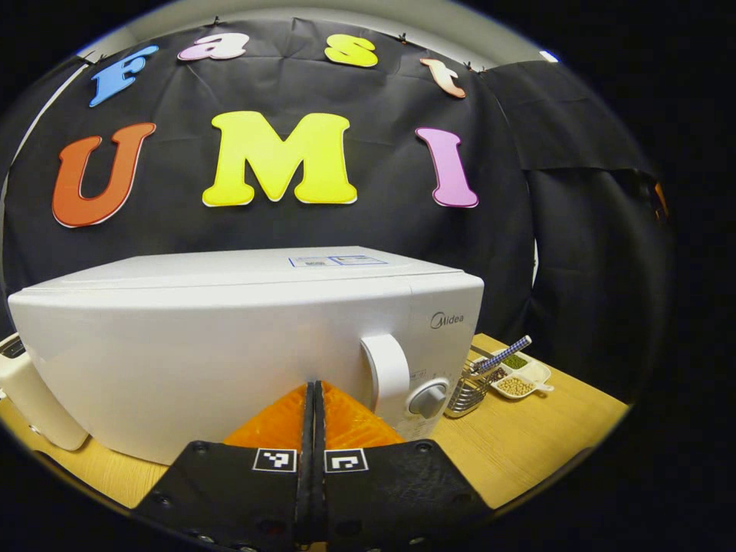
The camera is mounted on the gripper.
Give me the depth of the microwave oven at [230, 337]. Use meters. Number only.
0.105
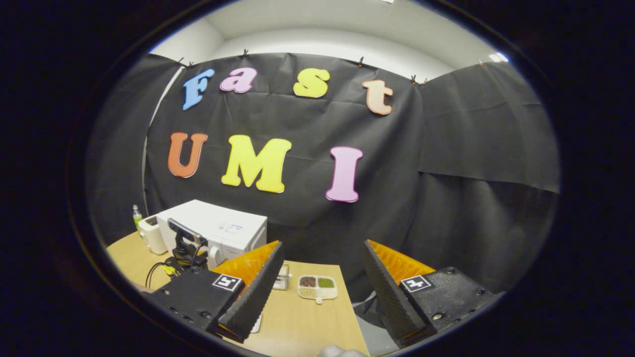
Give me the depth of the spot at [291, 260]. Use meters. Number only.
0.835
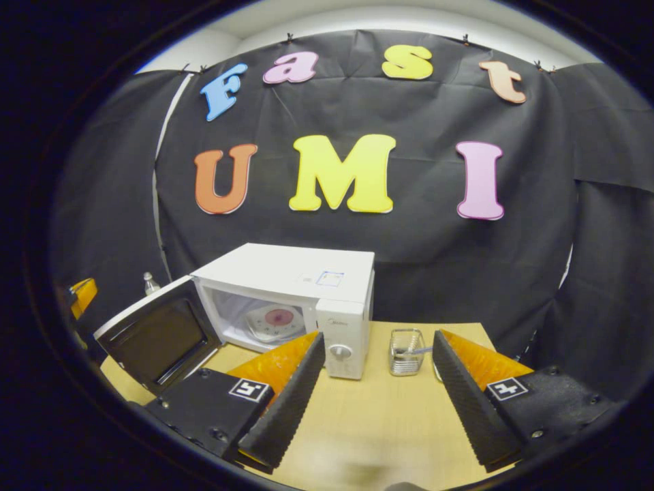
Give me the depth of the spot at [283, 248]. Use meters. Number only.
0.686
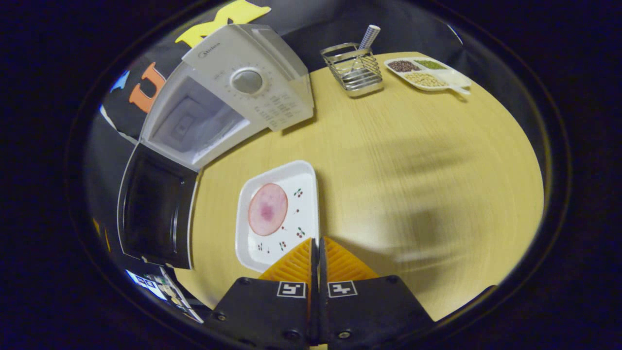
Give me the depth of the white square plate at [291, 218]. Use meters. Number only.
0.190
